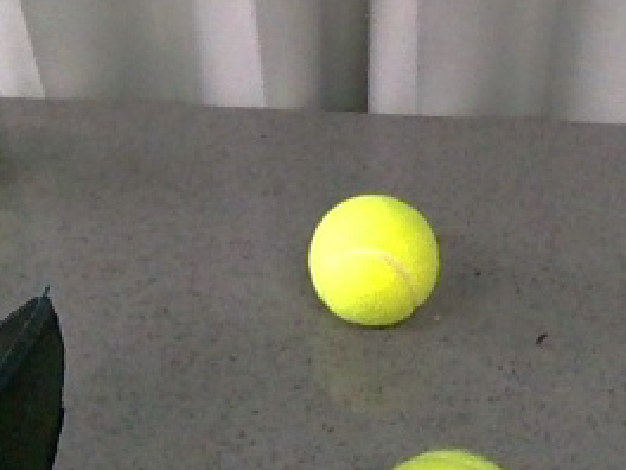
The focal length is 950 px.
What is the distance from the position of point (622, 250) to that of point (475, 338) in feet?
0.40

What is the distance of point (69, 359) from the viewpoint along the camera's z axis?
49.5 cm

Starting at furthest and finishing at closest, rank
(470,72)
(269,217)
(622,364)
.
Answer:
(470,72), (269,217), (622,364)

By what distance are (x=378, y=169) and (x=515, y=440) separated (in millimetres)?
239

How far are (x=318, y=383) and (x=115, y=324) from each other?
0.385ft

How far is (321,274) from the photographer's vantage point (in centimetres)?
48.8

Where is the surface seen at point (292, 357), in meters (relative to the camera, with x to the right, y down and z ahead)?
(-0.010, 0.060, 0.490)

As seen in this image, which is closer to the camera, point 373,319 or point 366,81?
point 373,319

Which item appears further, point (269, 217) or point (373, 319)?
point (269, 217)

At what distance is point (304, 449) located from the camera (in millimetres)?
443

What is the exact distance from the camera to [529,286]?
20.81 inches

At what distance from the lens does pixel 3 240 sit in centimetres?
58.0

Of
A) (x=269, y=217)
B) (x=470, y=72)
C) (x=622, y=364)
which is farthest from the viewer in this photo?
(x=470, y=72)

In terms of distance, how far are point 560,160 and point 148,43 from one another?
0.32m

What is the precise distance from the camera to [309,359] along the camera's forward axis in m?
0.49

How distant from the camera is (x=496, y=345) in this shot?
0.49 meters

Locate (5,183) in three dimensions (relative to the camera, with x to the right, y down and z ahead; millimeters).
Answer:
(-200, -35, 628)

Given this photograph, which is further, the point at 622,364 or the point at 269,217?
the point at 269,217

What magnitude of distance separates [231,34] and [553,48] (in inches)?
9.29

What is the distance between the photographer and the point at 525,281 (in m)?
0.53

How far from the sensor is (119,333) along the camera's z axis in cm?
51.0

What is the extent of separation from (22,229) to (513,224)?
300 mm

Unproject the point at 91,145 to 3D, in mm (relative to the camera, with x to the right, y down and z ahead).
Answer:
(-154, -63, 665)
